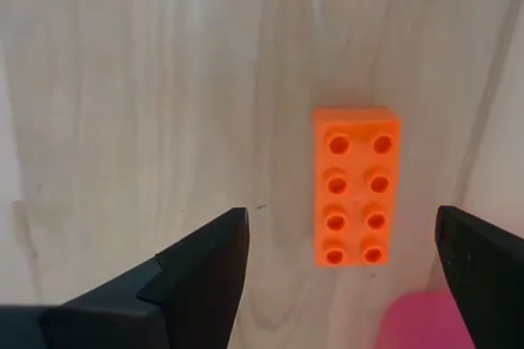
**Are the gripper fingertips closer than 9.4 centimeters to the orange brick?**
yes

